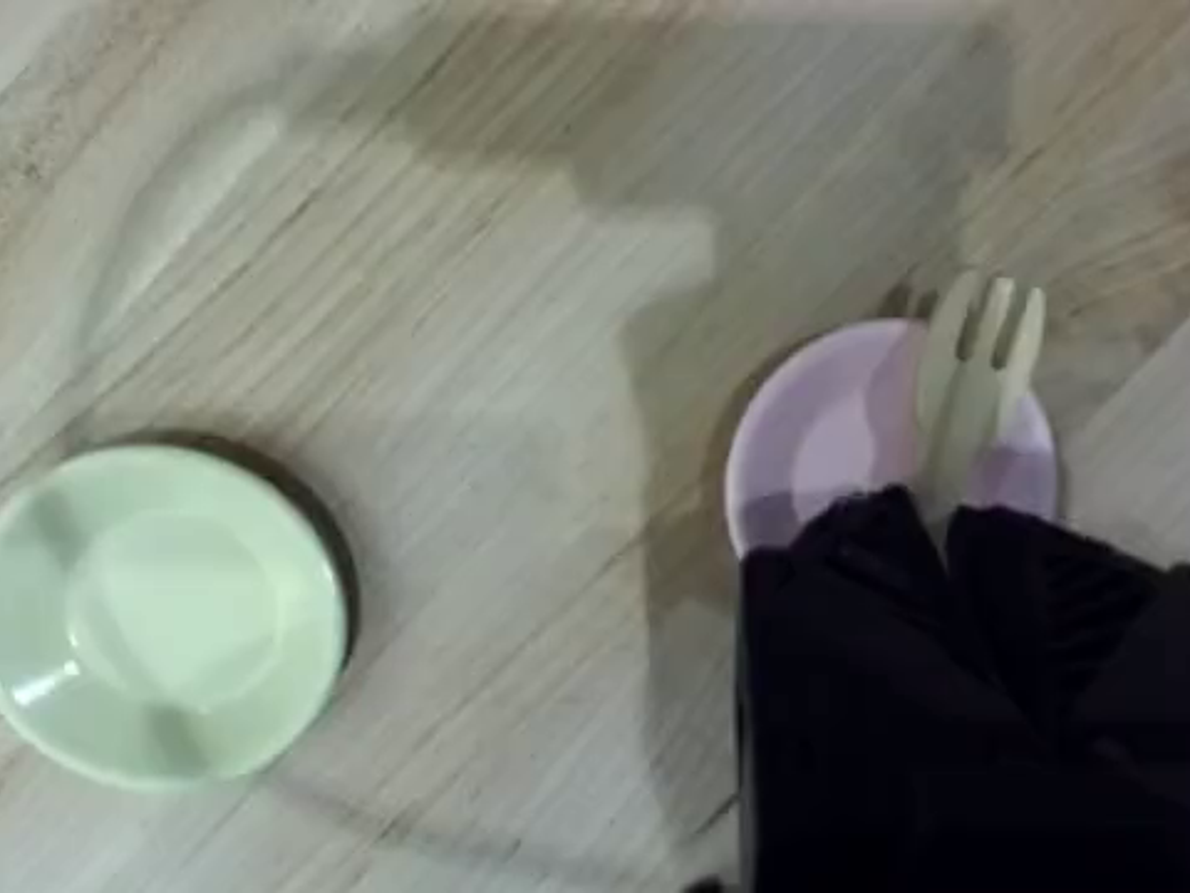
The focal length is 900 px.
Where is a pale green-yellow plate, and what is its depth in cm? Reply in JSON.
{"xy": [157, 611], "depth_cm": 20.3}
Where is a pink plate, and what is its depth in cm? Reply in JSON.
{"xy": [802, 435], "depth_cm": 21.1}
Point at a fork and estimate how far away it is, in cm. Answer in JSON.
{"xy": [970, 375], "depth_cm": 20.5}
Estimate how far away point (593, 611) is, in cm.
21.9
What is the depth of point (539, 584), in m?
0.217
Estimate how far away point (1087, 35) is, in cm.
21.0
